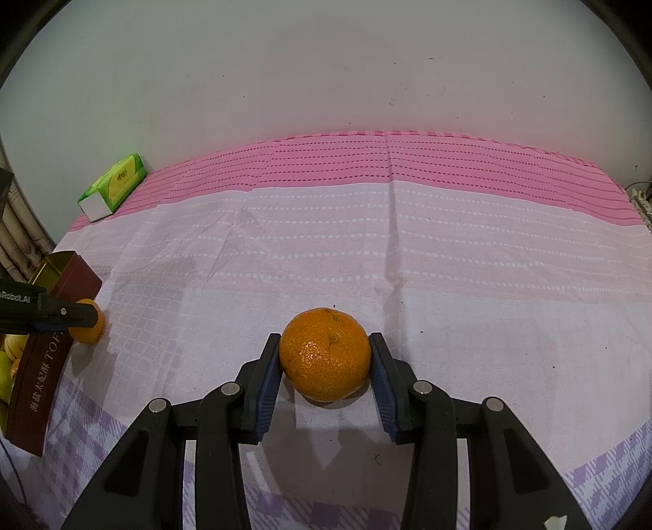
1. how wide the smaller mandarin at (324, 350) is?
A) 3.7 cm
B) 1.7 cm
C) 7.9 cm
A
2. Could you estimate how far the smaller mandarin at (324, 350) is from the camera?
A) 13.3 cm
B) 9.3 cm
B
